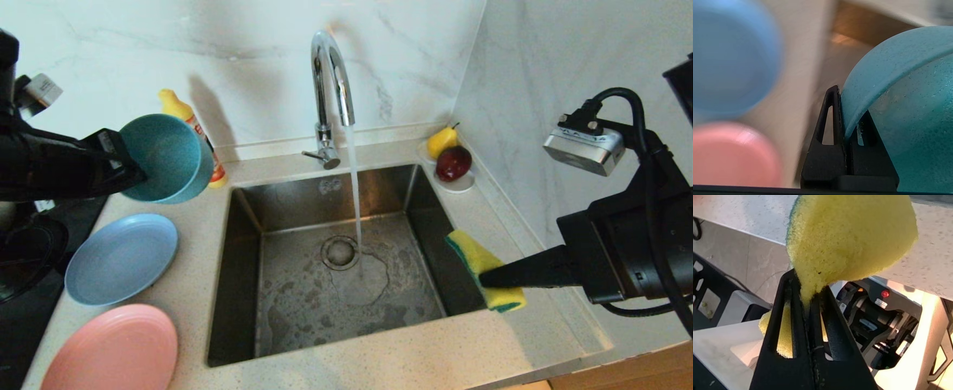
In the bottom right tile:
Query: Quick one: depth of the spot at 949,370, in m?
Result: 1.238 meters
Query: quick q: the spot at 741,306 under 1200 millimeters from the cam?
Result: yep
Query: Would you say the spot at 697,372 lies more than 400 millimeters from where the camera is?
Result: nope
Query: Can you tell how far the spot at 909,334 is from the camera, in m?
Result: 1.124 meters
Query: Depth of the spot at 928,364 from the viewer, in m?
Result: 1.032 meters
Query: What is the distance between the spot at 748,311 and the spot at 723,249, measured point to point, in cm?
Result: 138.4 centimeters
